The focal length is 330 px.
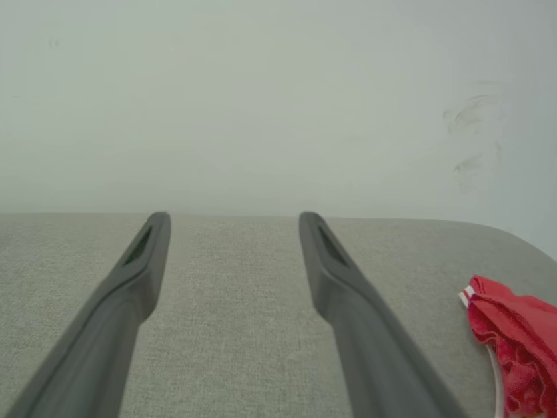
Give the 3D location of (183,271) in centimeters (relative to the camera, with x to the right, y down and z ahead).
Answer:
(-9.9, 6.5, 33.0)

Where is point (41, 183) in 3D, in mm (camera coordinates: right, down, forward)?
(-509, -56, 632)

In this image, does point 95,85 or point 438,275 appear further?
point 95,85

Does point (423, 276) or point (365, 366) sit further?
point (423, 276)

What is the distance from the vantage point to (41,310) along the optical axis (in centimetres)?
26.6

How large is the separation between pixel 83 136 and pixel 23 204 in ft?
0.772

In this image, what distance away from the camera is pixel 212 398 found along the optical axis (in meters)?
0.214

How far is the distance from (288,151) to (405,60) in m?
0.244

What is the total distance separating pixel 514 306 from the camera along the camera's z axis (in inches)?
9.99

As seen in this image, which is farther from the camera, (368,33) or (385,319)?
(368,33)

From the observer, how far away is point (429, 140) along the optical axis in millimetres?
622

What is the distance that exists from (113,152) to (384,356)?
2.171 ft

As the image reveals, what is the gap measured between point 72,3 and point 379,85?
0.549 m

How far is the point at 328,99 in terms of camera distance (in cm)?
58.5

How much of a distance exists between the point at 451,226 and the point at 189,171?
451 mm

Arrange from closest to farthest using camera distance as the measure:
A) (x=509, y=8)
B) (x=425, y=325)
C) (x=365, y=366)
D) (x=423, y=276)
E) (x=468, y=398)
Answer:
(x=365, y=366)
(x=468, y=398)
(x=425, y=325)
(x=423, y=276)
(x=509, y=8)

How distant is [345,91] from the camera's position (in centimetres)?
58.2

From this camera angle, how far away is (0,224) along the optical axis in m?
0.425

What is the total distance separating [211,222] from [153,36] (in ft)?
1.140

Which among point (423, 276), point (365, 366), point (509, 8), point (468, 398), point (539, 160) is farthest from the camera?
point (539, 160)

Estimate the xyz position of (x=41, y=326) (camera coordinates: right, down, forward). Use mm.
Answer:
(-202, 101, 251)

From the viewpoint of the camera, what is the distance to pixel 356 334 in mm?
71

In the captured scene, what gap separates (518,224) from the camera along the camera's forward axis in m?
0.696
